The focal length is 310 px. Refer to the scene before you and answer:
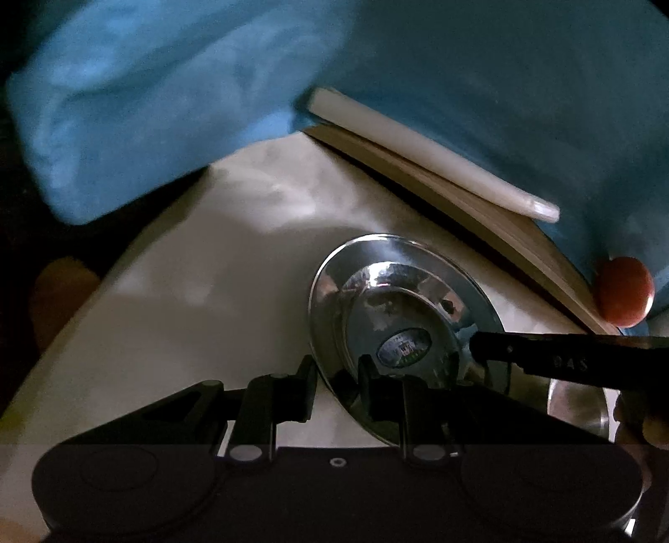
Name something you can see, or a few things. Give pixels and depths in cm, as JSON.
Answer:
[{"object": "white cloth-covered bench", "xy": [200, 292], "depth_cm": 16.1}, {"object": "long white cylinder", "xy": [438, 167], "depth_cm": 19.9}, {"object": "light wooden board", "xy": [501, 221], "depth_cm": 21.8}]

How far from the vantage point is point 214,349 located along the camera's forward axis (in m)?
0.158

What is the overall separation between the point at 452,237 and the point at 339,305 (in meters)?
0.146

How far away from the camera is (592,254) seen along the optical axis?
23.9 cm

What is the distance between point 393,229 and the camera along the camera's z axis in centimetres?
25.6

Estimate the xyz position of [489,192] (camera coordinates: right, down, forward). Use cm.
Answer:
(11.4, -7.2, 20.8)

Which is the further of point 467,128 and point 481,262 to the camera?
point 481,262

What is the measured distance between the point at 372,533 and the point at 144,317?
0.139 m

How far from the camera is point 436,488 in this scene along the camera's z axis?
48 millimetres

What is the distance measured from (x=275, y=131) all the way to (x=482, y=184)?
151mm

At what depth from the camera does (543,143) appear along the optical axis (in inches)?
7.69

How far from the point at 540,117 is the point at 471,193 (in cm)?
8.9

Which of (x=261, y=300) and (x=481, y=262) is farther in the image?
(x=481, y=262)

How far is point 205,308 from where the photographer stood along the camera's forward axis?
162 millimetres

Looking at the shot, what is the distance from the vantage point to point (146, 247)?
5.56 inches

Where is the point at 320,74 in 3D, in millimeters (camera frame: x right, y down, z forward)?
(-11, -135, 163)

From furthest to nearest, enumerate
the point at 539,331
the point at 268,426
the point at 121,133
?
the point at 539,331, the point at 121,133, the point at 268,426

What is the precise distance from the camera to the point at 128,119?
0.305 feet
